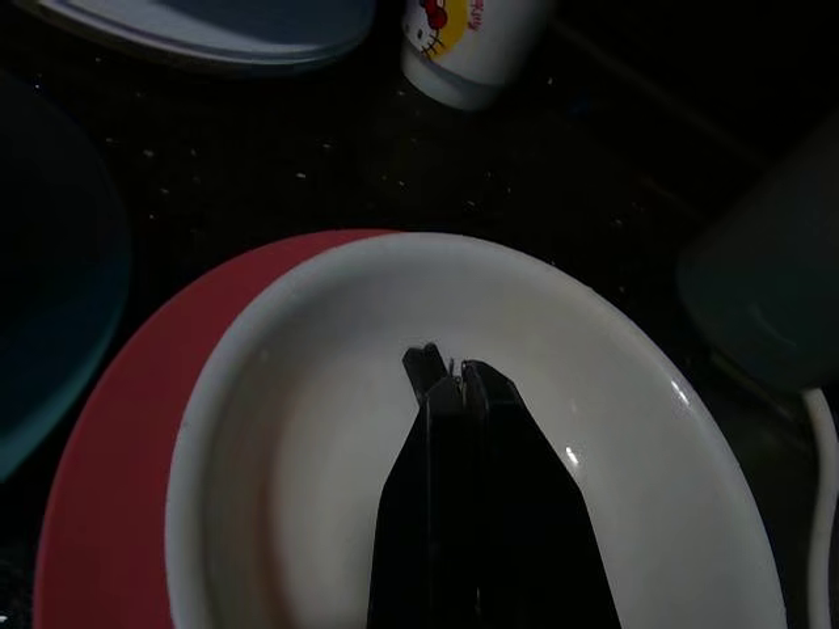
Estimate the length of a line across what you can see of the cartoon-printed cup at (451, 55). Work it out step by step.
Real size: about 6.7 cm
Edge pixels: (401, 55), (526, 55)
Size in the image = 526 - 401 = 125 px
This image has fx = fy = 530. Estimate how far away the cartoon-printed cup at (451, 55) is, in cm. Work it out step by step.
Depth = focal length * real size / size in the image = 530 * 6.7 / 125 = 28.4 cm
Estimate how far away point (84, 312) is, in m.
0.151
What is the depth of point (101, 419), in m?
0.132
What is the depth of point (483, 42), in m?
0.266
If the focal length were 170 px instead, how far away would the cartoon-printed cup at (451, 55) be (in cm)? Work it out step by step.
Depth = focal length * real size / size in the image = 170 * 6.7 / 125 = 9.1 cm
